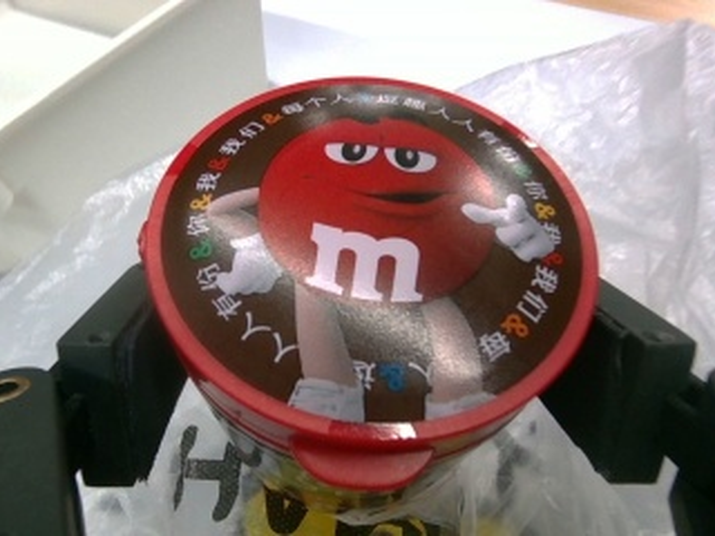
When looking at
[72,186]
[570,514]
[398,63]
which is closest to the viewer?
[570,514]

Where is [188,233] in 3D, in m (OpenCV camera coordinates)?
(-0.025, -0.005, 0.070)

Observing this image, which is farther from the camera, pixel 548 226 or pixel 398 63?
pixel 398 63

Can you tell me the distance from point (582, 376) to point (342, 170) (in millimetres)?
52

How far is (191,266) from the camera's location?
2.66 inches

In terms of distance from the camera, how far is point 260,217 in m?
0.073

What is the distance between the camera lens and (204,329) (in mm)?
63

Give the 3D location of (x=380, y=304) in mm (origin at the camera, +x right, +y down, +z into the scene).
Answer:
(3, 5, 68)

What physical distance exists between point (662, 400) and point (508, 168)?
42mm

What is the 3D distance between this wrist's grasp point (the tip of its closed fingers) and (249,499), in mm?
81

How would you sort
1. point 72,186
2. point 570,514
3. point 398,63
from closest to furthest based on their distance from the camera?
point 570,514 → point 72,186 → point 398,63

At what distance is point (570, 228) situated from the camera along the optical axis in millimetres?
78

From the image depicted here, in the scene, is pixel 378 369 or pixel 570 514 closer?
pixel 378 369

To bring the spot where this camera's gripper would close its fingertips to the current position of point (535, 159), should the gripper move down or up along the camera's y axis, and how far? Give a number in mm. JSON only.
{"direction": "up", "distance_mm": 25}

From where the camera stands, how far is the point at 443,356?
0.065 metres

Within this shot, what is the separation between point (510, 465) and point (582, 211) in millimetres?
98

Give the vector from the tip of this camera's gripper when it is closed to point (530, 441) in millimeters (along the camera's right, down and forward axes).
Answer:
(51, 46, 38)

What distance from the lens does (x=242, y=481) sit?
150 mm

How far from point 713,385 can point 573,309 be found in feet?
0.064

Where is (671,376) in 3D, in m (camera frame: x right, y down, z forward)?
(0.044, 0.015, 0.072)

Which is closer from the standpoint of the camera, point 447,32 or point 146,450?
point 146,450

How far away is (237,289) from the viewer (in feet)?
0.218

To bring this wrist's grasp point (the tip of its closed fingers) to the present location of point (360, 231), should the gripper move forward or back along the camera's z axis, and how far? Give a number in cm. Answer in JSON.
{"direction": "back", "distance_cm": 3.9}

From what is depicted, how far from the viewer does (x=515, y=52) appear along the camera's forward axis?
0.971 feet

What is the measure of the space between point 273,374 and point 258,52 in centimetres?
23.8

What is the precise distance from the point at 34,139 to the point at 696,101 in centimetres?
19.6

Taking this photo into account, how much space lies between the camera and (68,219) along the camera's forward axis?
7.32 inches
